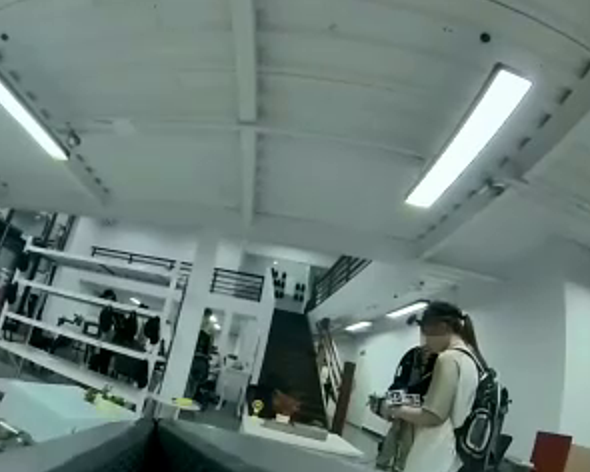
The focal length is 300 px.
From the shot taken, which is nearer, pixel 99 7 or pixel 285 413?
pixel 99 7

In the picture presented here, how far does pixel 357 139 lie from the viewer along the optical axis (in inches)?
95.40

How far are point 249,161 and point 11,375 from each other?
3.83 meters

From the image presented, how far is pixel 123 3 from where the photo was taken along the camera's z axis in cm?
136.2

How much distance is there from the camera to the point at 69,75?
5.704 ft

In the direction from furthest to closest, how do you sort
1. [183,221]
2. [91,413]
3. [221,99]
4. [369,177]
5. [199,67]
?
[183,221] → [369,177] → [221,99] → [199,67] → [91,413]

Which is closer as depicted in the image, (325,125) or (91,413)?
(91,413)

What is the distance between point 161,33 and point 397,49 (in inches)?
54.10

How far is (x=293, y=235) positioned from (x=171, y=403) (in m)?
2.26

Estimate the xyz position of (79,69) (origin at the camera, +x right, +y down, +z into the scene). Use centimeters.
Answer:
(-143.7, -132.1, 171.1)

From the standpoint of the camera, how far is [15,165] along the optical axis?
2688 millimetres

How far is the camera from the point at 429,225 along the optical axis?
342.1 centimetres

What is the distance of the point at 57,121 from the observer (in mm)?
2154

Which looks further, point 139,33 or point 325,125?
point 325,125

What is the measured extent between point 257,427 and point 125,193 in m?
3.06

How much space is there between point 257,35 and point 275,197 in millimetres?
1780

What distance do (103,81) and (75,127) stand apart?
28.94 inches

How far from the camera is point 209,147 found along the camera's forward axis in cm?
260.6

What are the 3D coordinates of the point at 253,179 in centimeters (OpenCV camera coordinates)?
(-35.0, -50.5, 269.9)

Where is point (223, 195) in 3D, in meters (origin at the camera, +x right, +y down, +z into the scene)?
(-0.773, -0.469, 3.344)

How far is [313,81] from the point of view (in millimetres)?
1973

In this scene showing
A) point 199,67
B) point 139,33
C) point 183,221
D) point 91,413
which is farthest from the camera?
point 183,221

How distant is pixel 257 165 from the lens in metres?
2.80
